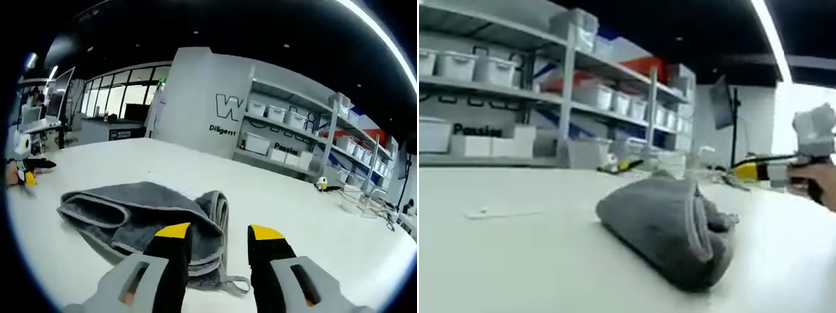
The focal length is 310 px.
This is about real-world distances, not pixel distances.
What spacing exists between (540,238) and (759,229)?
17.44 inches

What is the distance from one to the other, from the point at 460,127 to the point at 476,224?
101.09 inches

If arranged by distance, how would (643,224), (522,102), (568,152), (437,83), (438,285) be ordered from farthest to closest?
(522,102) → (568,152) → (437,83) → (643,224) → (438,285)

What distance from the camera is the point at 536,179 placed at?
2.866ft

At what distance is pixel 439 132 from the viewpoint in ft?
6.567

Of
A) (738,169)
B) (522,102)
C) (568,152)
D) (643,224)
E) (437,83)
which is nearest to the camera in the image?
(643,224)

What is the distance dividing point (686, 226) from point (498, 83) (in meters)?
2.341

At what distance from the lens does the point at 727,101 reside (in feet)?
7.380

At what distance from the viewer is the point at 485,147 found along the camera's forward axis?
2.192 meters

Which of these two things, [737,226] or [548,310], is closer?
[548,310]

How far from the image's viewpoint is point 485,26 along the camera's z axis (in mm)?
2208

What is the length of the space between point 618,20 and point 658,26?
59.5cm

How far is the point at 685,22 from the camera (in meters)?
4.009

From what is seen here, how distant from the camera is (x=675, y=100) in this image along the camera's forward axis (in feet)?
16.060

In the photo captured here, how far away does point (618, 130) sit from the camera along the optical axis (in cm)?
449.4

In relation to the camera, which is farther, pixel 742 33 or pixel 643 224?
pixel 742 33

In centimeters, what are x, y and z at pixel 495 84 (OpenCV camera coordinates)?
(-99.8, -59.7, 222.2)

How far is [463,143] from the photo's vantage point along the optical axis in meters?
2.033

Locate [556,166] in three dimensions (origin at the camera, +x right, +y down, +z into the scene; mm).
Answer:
(-623, 87, 2659)

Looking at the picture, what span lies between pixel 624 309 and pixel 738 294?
118 millimetres

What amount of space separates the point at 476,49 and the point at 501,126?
830mm

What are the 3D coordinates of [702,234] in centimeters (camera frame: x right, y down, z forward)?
(7.1, 6.7, 26.8)

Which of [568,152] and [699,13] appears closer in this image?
[568,152]
